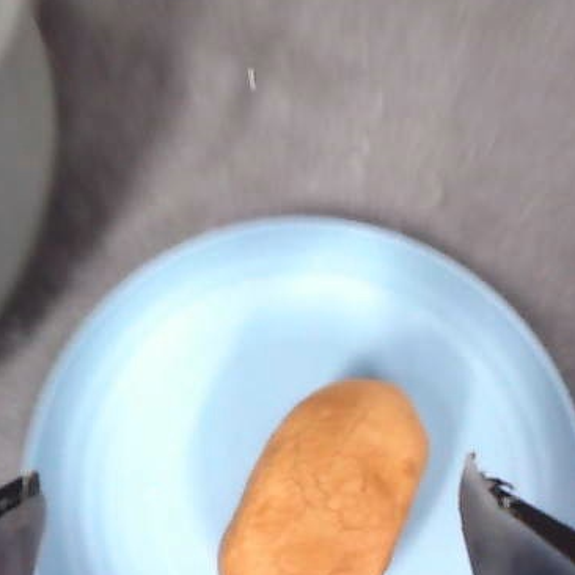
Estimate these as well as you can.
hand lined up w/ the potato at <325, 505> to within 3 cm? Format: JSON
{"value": false}
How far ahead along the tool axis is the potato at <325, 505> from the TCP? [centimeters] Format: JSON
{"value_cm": 6.8}
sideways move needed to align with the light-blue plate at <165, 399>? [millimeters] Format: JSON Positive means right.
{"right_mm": -36}
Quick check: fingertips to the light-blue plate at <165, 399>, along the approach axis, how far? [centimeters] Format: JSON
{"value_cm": 14.0}
